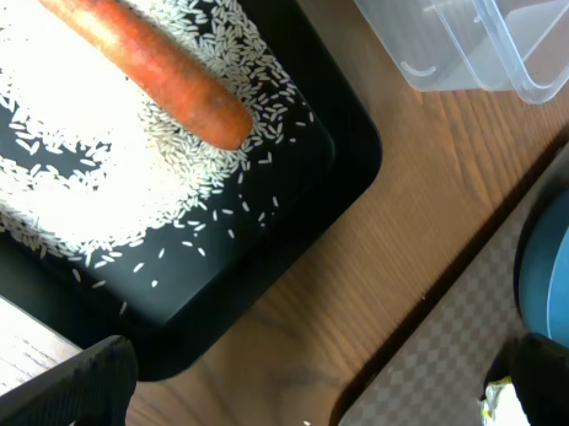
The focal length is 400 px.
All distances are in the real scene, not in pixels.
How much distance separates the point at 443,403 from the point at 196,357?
25.4cm

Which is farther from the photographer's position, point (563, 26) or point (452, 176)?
point (452, 176)

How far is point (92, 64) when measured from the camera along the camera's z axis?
20.4 centimetres

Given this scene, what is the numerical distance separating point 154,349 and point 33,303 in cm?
6.8

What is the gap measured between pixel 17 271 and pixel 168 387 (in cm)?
11.0

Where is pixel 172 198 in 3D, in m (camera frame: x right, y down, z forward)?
(-0.061, -0.008, 0.229)

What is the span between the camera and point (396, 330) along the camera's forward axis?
1.038 ft

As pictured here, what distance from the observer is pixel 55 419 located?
7.2cm

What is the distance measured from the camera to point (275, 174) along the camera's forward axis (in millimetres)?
250

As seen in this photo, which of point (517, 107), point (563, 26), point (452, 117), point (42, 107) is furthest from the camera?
point (517, 107)

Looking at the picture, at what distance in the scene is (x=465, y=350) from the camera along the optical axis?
0.342m

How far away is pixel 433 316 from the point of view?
0.319 metres

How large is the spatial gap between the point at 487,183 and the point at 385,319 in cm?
14.7

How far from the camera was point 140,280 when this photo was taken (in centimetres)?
23.1

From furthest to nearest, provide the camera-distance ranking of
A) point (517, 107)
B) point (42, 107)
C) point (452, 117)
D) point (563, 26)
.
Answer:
point (517, 107) → point (452, 117) → point (563, 26) → point (42, 107)

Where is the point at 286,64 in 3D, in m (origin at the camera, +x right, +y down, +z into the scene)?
(0.002, -0.088, 0.236)

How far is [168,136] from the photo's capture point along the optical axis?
223mm

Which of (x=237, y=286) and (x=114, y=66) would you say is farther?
(x=237, y=286)

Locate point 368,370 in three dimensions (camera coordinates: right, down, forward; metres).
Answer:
(0.067, 0.125, 0.312)

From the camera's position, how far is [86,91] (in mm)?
205

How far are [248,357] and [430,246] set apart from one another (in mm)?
165

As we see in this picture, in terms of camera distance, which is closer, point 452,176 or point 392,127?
point 392,127
